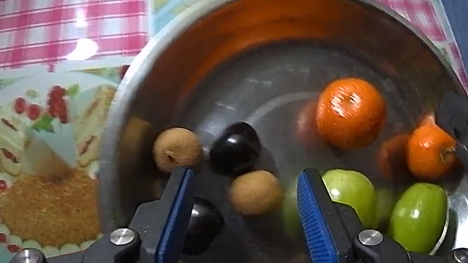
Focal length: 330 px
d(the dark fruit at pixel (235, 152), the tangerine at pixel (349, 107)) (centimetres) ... 6
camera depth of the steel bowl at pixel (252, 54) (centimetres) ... 19
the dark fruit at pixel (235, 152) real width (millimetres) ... 22
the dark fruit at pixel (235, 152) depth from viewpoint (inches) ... 6
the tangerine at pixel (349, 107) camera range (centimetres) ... 16
